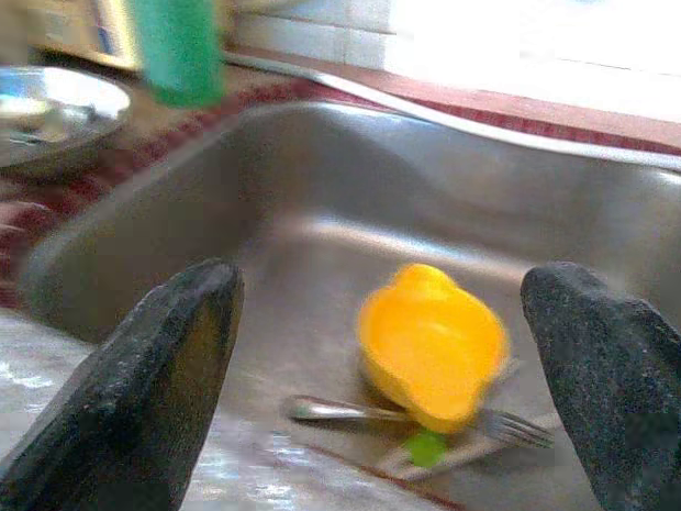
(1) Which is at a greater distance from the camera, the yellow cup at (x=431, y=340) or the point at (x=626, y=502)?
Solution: In this photo, of the yellow cup at (x=431, y=340) and the point at (x=626, y=502), the more distant one is the yellow cup at (x=431, y=340).
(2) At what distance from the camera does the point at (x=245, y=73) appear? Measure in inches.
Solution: The estimated depth of the point at (x=245, y=73) from the camera is 16.6 inches.
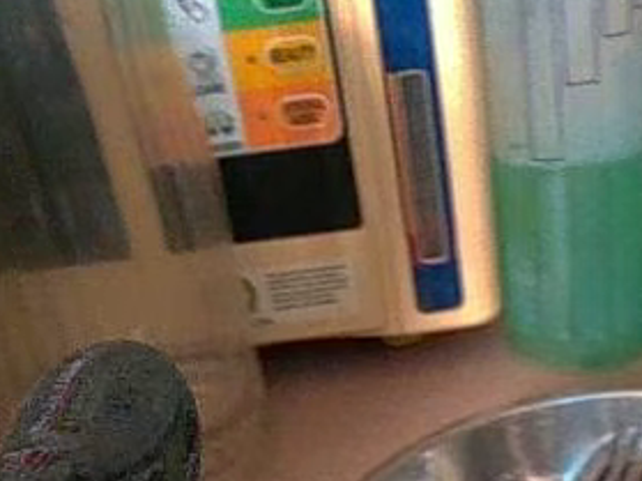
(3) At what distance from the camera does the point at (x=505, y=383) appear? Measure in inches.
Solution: The estimated depth of the point at (x=505, y=383) from the camera is 13.4 inches.
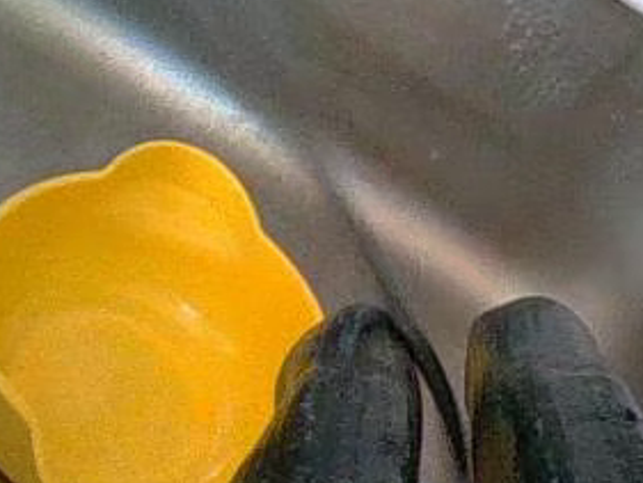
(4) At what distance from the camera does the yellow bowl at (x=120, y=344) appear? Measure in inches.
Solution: The estimated depth of the yellow bowl at (x=120, y=344) from the camera is 11.1 inches.
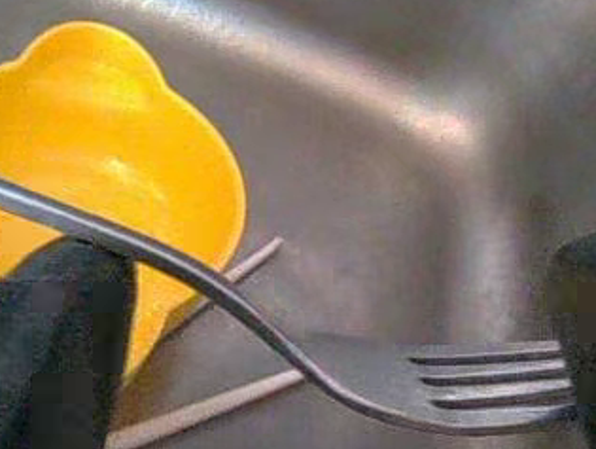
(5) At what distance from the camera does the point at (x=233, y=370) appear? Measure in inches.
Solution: The estimated depth of the point at (x=233, y=370) from the camera is 10.7 inches.
